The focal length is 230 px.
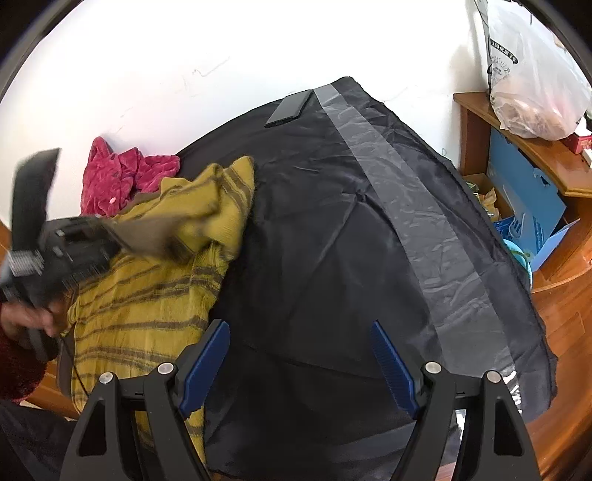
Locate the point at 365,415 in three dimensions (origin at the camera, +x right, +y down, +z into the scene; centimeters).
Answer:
(4.6, 10.6, 12.4)

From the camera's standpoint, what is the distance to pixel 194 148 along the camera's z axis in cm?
54.9

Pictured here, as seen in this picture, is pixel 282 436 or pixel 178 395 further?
pixel 282 436

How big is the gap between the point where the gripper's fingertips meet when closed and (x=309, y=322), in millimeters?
50

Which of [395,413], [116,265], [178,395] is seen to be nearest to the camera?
[178,395]

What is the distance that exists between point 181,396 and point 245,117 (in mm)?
611

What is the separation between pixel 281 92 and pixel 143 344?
1.999 feet

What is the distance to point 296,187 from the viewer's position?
0.268 metres

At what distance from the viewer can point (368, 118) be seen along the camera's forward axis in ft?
0.950

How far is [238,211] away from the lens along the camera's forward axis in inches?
9.89

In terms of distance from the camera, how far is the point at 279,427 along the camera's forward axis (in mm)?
140

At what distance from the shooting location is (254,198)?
290 mm

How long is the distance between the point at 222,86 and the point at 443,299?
24.46 inches

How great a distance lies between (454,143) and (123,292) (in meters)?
1.007

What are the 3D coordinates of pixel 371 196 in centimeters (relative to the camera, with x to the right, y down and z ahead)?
(7.4, -6.2, 21.4)

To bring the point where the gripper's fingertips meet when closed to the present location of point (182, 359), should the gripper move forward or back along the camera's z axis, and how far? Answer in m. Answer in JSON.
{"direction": "back", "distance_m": 0.052}

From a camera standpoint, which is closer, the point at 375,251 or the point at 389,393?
the point at 389,393

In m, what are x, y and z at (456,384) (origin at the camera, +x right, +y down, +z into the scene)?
(0.059, 0.047, 0.060)

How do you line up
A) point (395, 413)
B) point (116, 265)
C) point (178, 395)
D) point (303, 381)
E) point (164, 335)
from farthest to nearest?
point (116, 265) > point (164, 335) > point (303, 381) > point (395, 413) > point (178, 395)

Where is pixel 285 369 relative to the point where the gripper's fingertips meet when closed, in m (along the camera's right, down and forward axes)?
(-0.010, 0.049, 0.034)

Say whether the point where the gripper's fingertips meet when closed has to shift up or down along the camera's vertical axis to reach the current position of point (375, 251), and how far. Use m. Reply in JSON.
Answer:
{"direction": "up", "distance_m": 0.043}

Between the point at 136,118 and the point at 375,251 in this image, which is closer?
the point at 375,251

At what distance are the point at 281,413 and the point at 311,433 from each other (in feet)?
0.094

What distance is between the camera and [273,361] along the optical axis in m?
0.171

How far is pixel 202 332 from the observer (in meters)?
0.192

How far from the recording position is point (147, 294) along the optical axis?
0.913 feet

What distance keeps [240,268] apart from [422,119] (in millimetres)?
688
